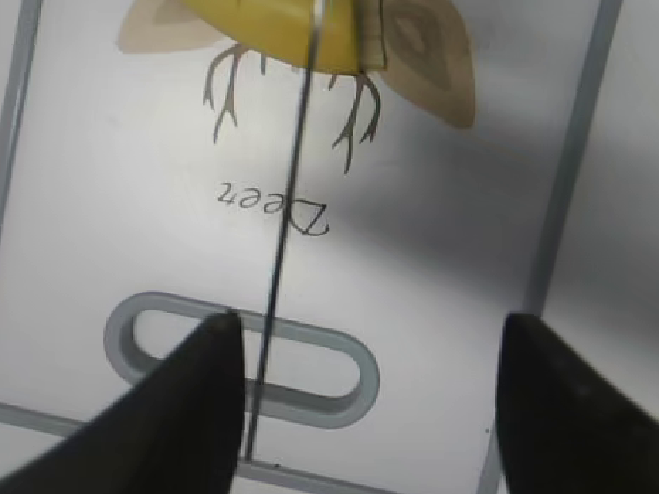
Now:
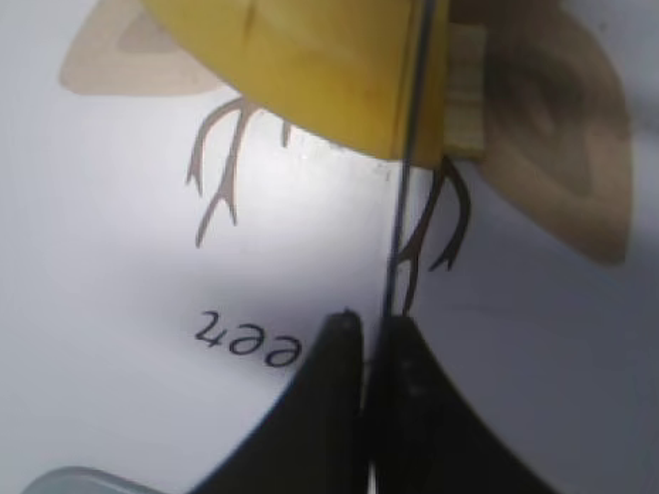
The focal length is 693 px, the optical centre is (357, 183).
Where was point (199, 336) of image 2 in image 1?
[220, 198]
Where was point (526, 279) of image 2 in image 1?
[418, 144]
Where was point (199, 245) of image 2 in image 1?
[215, 142]
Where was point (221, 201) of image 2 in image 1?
[226, 113]
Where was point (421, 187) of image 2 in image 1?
[350, 92]
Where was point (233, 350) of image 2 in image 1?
[242, 205]
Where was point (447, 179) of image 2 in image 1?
[365, 86]
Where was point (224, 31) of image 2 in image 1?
[225, 4]
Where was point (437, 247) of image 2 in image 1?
[362, 128]
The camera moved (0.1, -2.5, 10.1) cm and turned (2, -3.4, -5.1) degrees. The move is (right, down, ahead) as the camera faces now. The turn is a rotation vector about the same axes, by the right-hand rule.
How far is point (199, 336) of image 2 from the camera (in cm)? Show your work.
In image 1: (220, 198)
Lens distortion: small
Corrected for the turn = (220, 198) rotated by (-2, 3.4, 5.1) degrees = (260, 212)
Parallax in y = 212 - 336 = -124 px
Pixels from centre = 212 - 183 = 29 px
Depth = (focal length · move down - pixels from centre · move ahead) / parallax = (693 · (-2.5) - 29 · 10.1) / (-124) = (-1732.5 - 292.9) / (-124) = -2025.4 / (-124) = 16.3 cm
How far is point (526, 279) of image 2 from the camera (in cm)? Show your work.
In image 1: (418, 144)
Lens distortion: small
Corrected for the turn = (418, 144) rotated by (-2, 3.4, 5.1) degrees = (462, 175)
Parallax in y = 175 - 279 = -104 px
Pixels from centre = 175 - 183 = -8 px
Depth = (focal length · move down - pixels from centre · move ahead) / parallax = (693 · (-2.5) - (-8) · 10.1) / (-104) = (-1732.5 - (-80.8)) / (-104) = -1651.7 / (-104) = 15.9 cm
